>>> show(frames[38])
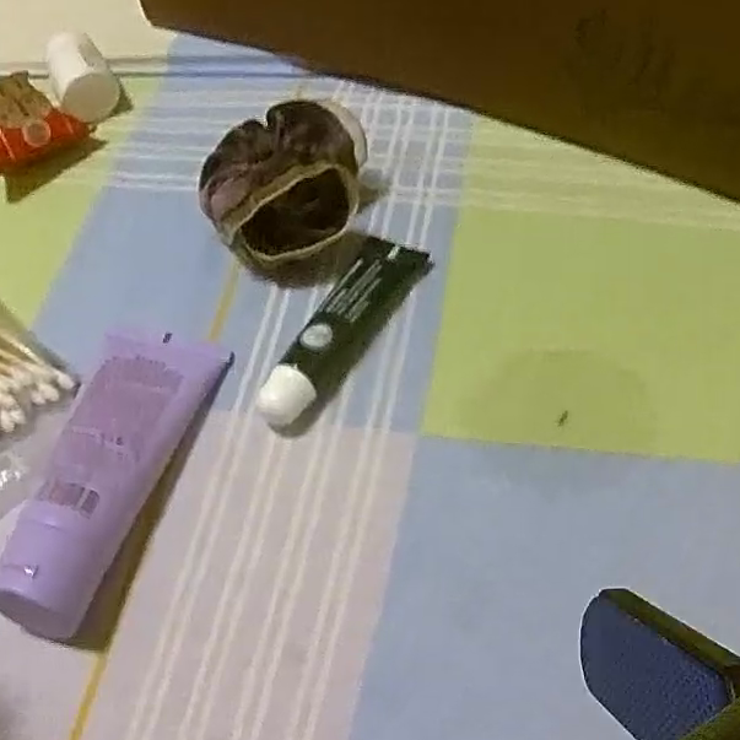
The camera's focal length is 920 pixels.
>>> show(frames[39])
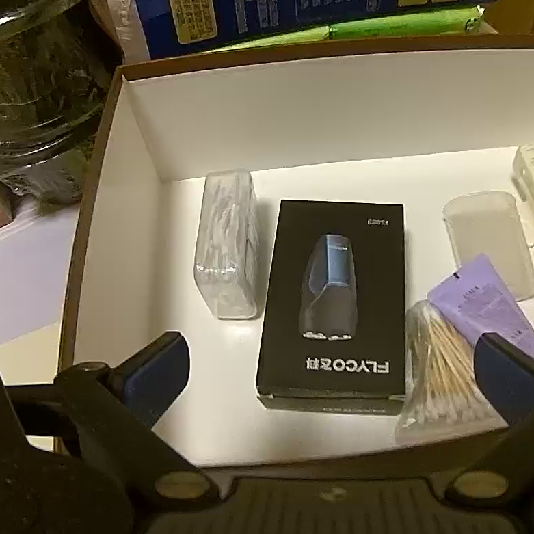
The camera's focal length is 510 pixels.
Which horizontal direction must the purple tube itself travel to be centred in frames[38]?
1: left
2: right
2
